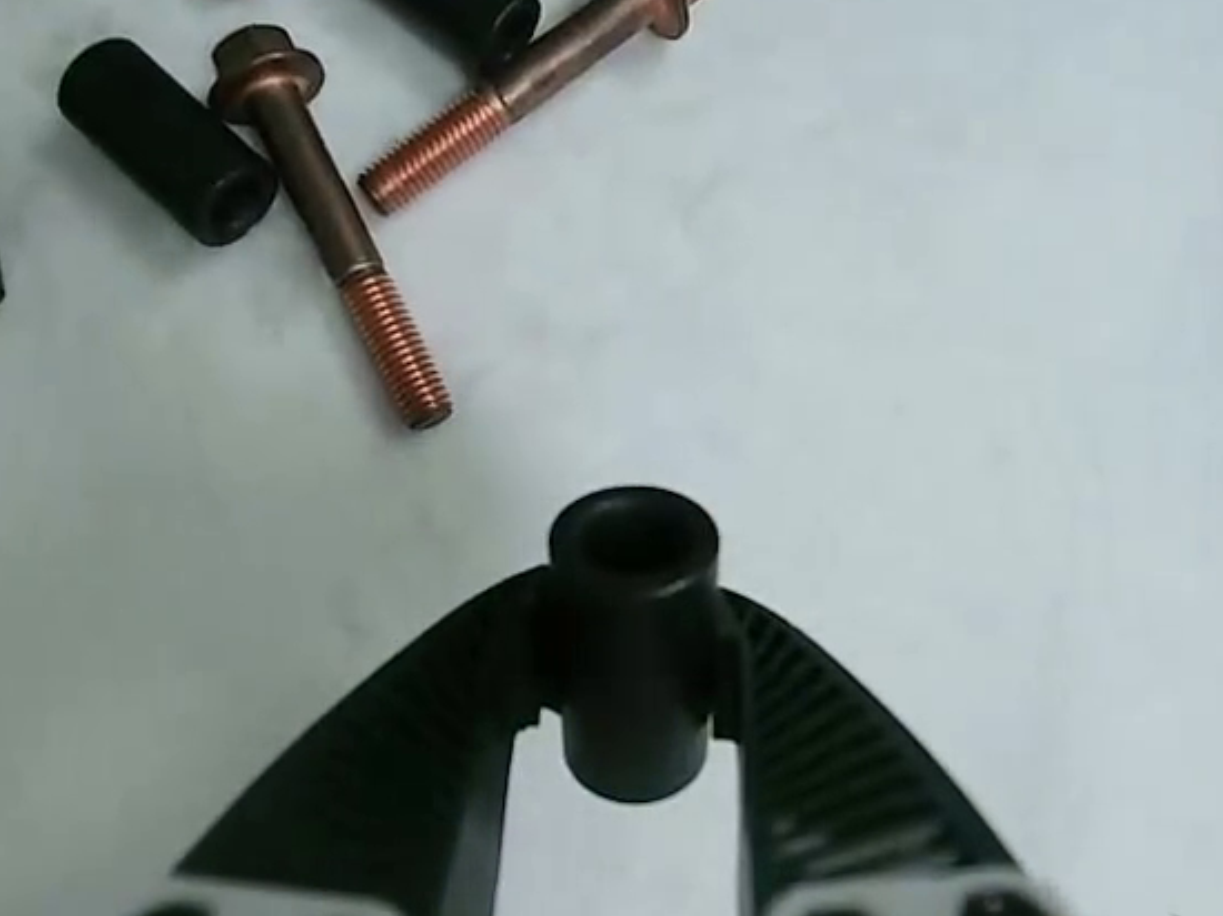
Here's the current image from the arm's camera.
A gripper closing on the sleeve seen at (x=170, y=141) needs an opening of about 1.7 centimetres.
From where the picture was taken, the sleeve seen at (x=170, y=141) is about 16.4 centimetres away.
